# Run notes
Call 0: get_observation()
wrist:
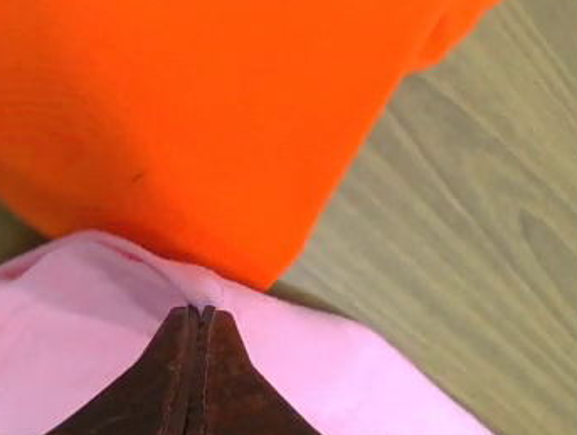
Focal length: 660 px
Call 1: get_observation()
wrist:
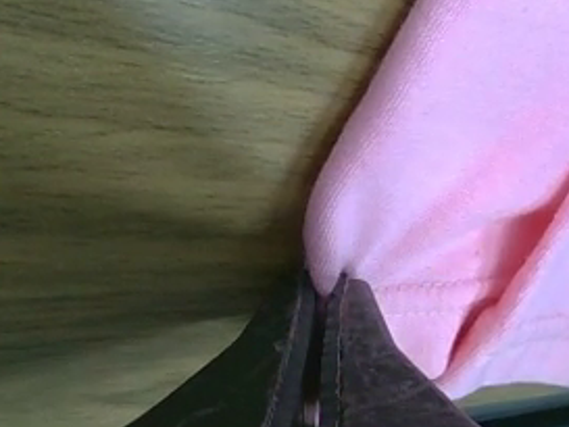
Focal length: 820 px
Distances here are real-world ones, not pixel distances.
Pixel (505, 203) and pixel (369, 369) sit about 6.6 centimetres from each other.
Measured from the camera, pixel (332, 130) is 12.9 centimetres away.
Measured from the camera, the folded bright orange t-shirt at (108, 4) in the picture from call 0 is 15.4 centimetres away.
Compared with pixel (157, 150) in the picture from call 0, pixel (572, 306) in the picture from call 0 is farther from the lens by 14.4 centimetres.
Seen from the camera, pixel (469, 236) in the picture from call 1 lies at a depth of 15.4 centimetres.
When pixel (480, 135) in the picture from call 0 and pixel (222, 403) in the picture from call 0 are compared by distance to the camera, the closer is pixel (222, 403) in the picture from call 0.
